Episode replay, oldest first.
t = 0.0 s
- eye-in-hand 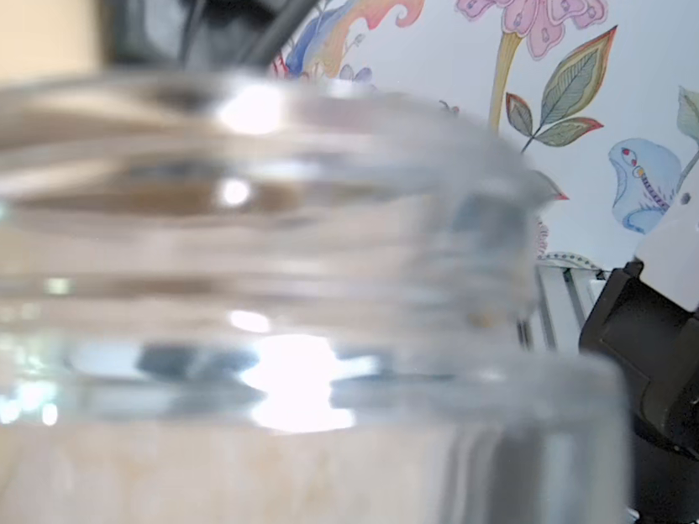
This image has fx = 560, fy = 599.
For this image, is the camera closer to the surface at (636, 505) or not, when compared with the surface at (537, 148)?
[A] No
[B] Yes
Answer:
B
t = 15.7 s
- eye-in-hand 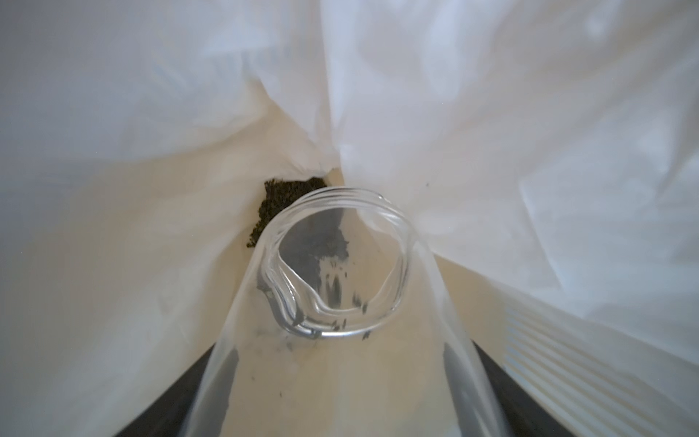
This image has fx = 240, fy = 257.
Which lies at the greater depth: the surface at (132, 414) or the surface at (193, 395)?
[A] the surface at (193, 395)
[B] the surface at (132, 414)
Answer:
B
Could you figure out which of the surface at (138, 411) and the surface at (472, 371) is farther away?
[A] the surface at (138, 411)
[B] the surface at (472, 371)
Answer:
A
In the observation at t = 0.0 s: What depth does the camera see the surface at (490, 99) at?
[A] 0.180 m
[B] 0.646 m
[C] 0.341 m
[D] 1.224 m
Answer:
B
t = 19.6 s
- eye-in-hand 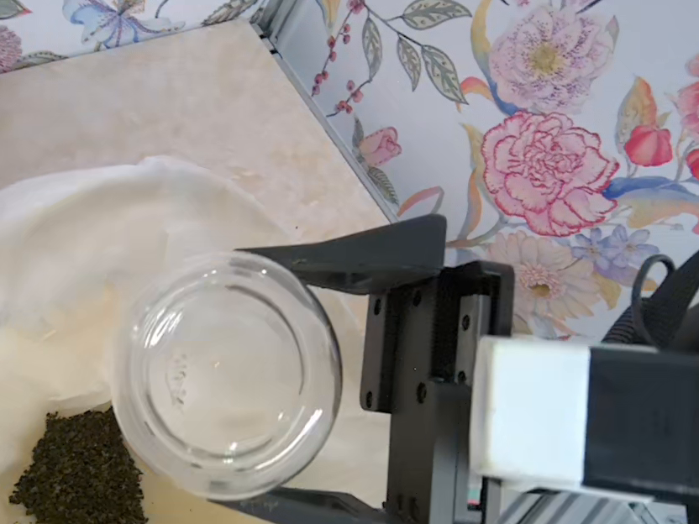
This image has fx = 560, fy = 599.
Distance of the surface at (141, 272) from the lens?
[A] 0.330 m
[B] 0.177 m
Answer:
A
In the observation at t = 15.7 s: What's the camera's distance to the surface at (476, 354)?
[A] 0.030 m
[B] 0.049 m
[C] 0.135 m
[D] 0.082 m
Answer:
D
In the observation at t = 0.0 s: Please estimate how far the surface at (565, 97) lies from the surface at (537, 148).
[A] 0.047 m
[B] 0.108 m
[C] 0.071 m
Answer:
A
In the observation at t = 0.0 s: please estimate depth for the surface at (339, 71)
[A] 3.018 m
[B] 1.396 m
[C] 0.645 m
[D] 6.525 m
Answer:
C
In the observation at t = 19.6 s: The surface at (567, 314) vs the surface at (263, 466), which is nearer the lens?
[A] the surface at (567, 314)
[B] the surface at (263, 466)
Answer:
B
